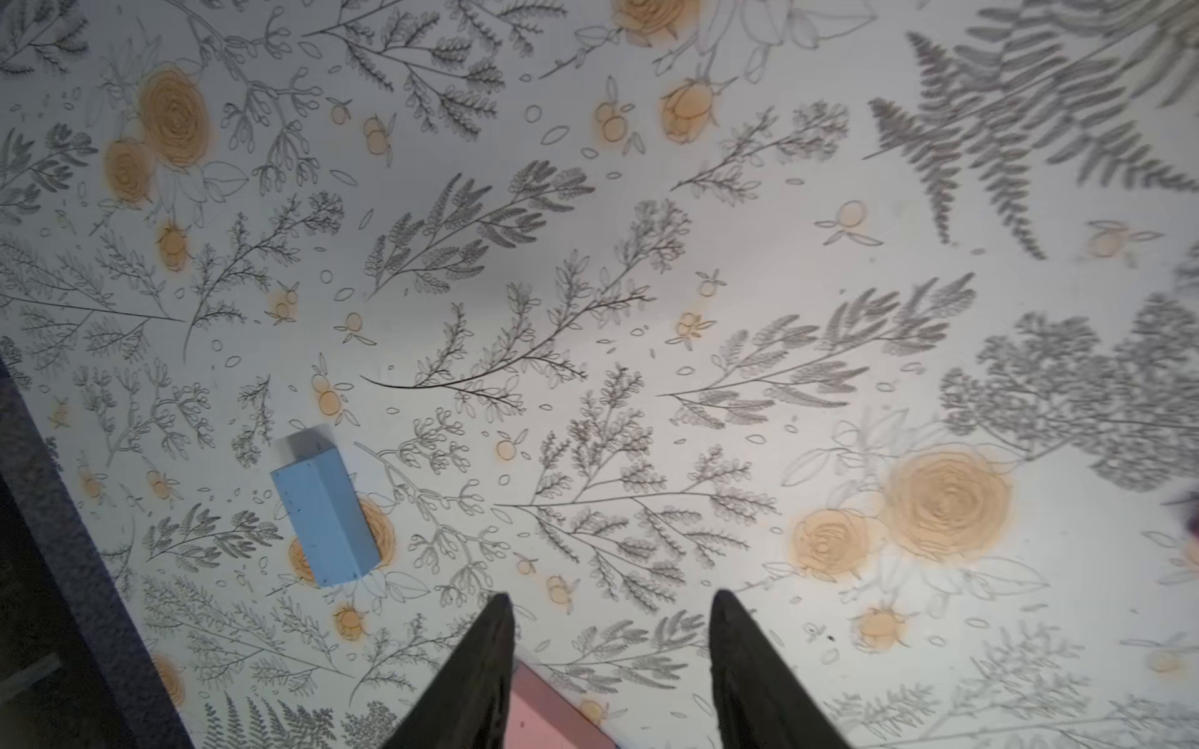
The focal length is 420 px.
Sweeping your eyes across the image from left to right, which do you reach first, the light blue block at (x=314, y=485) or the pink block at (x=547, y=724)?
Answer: The light blue block.
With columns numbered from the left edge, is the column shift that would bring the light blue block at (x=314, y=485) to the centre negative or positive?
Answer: Positive.
